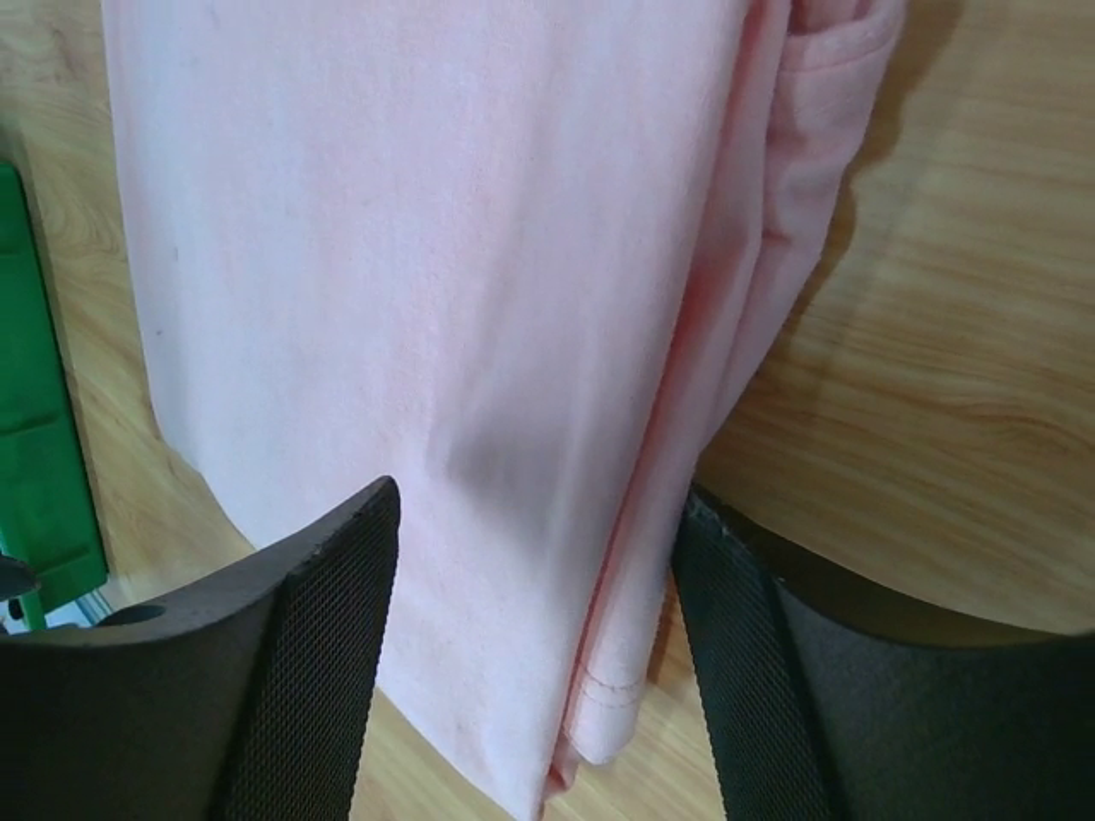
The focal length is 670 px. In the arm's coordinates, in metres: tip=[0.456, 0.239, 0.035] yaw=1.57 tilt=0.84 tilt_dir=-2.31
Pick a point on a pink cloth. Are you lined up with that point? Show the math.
Pink cloth: at (481, 252)
Spot straight below the gripper: (535, 498)
Offset right in the picture ≈ -0.011 m
Offset up in the picture ≈ 0.053 m
Picture right, in the arm's axes = (cos(yaw), sin(yaw)) = (cos(1.57), sin(1.57)) = (0.001, 1.000)
Picture up, in the arm's axes = (-sin(yaw), cos(yaw)) = (-1.000, 0.001)
Move = offset right · picture right + offset up · picture up = -0.011 · (0.001, 1.000) + 0.053 · (-1.000, 0.001) = (-0.053, -0.011) m
New position = tip + move = (0.456, 0.239) + (-0.053, -0.011) = (0.403, 0.228) m
Distance to move = √((-0.053)² + (-0.011)²) = 0.054 m
Lined up (within 0.02 m)? 0.054 ≥ 0.02, so no
